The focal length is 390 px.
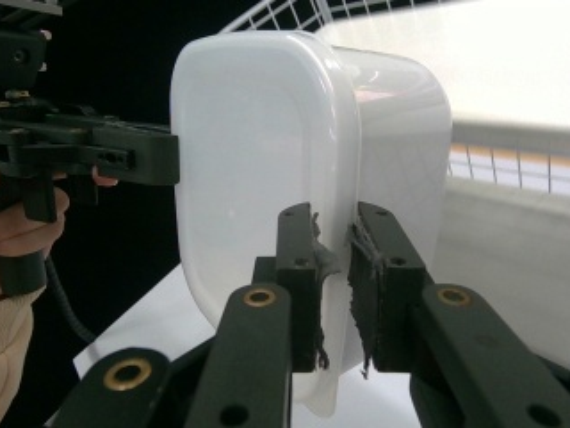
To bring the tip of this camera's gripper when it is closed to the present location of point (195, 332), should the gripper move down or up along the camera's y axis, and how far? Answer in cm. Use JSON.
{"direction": "down", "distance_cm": 13.1}

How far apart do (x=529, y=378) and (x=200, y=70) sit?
6.43 inches

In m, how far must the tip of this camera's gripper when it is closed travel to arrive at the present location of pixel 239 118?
0.072

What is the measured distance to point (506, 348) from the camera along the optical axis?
55 millimetres

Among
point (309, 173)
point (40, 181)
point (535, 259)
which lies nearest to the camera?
point (309, 173)

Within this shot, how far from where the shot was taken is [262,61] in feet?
0.424

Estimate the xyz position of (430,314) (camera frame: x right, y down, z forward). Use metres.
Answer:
(0.025, 0.017, 0.065)

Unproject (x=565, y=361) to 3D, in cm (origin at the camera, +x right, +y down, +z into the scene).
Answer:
(19.2, 10.0, 25.5)

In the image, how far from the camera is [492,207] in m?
0.373

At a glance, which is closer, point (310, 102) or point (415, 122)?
point (310, 102)

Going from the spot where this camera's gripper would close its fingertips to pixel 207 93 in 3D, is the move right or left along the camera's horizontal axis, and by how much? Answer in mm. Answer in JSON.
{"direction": "left", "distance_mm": 47}

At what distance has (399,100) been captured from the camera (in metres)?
0.144

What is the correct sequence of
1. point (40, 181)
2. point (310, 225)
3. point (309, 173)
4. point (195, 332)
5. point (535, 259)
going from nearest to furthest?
point (310, 225) → point (309, 173) → point (40, 181) → point (535, 259) → point (195, 332)

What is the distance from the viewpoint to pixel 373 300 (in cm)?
7.9

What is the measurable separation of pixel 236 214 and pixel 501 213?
0.298 metres

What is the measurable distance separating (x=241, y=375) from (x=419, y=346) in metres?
0.035

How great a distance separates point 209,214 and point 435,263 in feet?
0.815

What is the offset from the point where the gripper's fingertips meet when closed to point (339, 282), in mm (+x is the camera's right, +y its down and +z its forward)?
(3, 15, 7)

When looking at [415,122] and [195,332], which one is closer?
[415,122]

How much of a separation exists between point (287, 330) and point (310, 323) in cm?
1.6

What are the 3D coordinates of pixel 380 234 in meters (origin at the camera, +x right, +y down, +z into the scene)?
(0.022, 0.005, 0.088)

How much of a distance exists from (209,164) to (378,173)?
8.2cm

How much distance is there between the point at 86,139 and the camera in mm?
189

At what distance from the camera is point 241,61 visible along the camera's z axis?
0.467 feet

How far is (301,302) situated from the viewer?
0.249 ft

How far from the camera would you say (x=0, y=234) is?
0.219 metres
